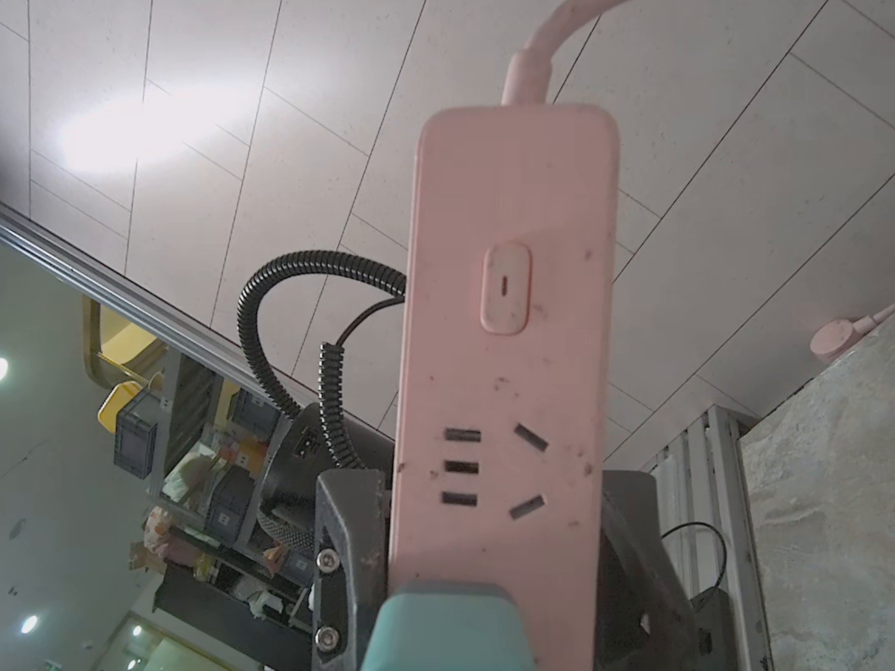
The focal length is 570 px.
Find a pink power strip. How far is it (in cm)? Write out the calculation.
Pixel: (508, 294)
Opposite edges: (398, 413), (602, 424)
Apparent size = √((602 − 398)² + (424 − 413)²) = 204 px
Real size ≈ 3.8 cm
Depth = focal length × real size ÷ apparent size = 570 × 3.8 ÷ 204 = 10.6 cm
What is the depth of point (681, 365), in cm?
59.6
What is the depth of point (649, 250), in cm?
53.8
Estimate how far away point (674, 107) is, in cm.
46.4
